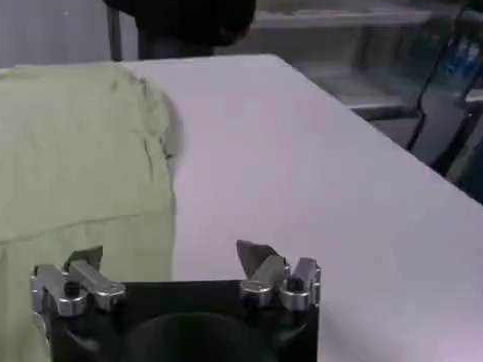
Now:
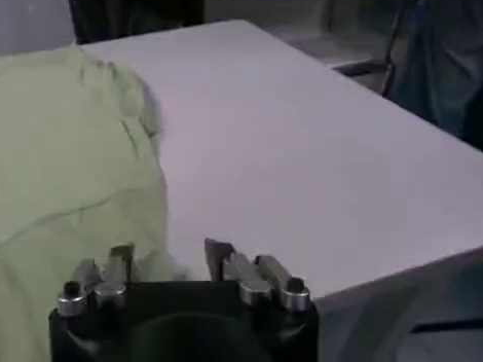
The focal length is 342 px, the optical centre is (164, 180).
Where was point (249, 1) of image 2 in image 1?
[283, 34]
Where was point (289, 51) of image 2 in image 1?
[317, 91]
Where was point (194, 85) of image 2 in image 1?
[218, 114]
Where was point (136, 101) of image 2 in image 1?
[159, 122]
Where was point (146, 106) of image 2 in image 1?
[168, 128]
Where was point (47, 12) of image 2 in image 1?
[86, 22]
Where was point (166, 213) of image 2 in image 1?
[174, 239]
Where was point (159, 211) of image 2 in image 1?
[167, 236]
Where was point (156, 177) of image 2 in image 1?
[169, 201]
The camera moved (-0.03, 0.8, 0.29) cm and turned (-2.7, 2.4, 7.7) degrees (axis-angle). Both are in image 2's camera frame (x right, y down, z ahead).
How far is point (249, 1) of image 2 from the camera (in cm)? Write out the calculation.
Match in image 1: (283, 34)
Lens distortion: small
Without the rotation = (283, 34) rotated by (2.7, -2.4, -7.7) degrees = (248, 3)
Disparity in y = 3 - 1 = 2 px, too small to triangulate
Estimated depth ≈ 160.5 cm
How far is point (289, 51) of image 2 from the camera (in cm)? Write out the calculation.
Match in image 1: (317, 91)
Lens distortion: small
Without the rotation = (317, 91) rotated by (2.7, -2.4, -7.7) degrees = (288, 56)
Disparity in y = 56 - 51 = 5 px, too small to triangulate
Estimated depth ≈ 54.5 cm
